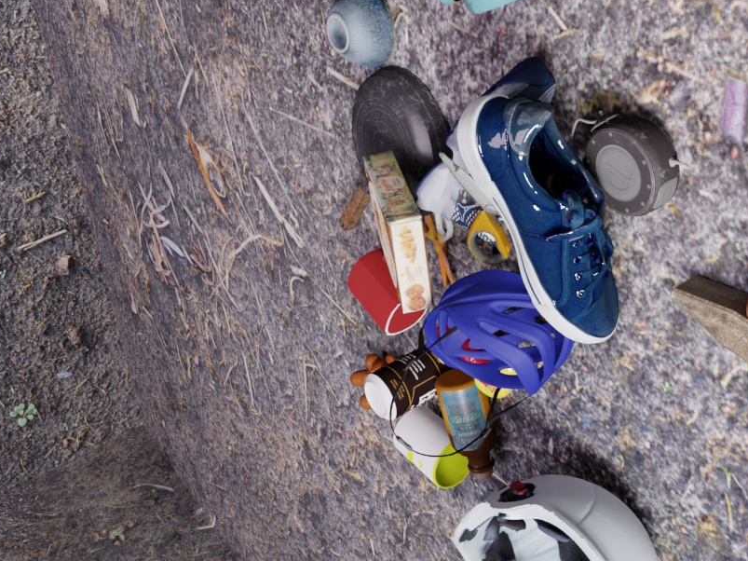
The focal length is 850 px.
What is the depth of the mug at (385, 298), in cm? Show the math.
Edges: (358, 258), (408, 329)
Actual size ≈ 12.4 cm
Size in pixels = sqrt((408 - 358)^2 + (329 - 258)^2) = 87 px
Distance from the camera = focal length * actual size / size in pixels = 850 * 12.4 / 87 = 121.1 cm
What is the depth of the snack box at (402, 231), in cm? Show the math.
Edges: (384, 151), (418, 311)
Actual size ≈ 20.0 cm
Size in pixels = sqrt((418 - 384)^2 + (311 - 151)^2) = 164 px
Distance from the camera = focal length * actual size / size in pixels = 850 * 20.0 / 164 = 103.7 cm
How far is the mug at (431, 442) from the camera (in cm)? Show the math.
Edges: (401, 417), (464, 479)
Actual size ≈ 13.5 cm
Size in pixels = sqrt((464 - 401)^2 + (479 - 417)^2) = 88 px
Distance from the camera = focal length * actual size / size in pixels = 850 * 13.5 / 88 = 130.4 cm
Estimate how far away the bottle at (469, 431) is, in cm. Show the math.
Edges: (451, 368), (489, 476)
Actual size ≈ 16.1 cm
Size in pixels = sqrt((489 - 451)^2 + (476 - 368)^2) = 114 px
Distance from the camera = focal length * actual size / size in pixels = 850 * 16.1 / 114 = 120.0 cm
